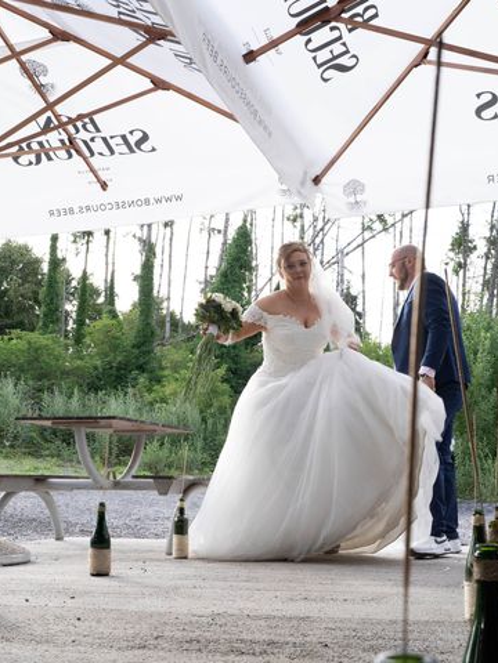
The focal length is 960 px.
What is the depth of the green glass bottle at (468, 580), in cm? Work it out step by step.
Opposite edges: (482, 509), (465, 620)
Physical size ≈ 24.0 cm
Size in the image = √((482 − 465)² + (620 − 509)²) = 112 px
Depth = focal length × physical size ÷ size in the image = 960 × 24.0 ÷ 112 = 205.7 cm
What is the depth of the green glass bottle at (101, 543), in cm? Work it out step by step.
Opposite edges: (101, 501), (100, 576)
Physical size ≈ 28.0 cm
Size in the image = √((101 − 100)² + (576 − 501)²) = 75 px
Depth = focal length × physical size ÷ size in the image = 960 × 28.0 ÷ 75 = 358.4 cm
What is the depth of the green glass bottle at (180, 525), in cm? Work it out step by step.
Opposite edges: (180, 498), (180, 559)
Physical size ≈ 28.8 cm
Size in the image = 559 − 498 = 61 px
Depth = focal length × physical size ÷ size in the image = 960 × 28.8 ÷ 61 = 453.2 cm
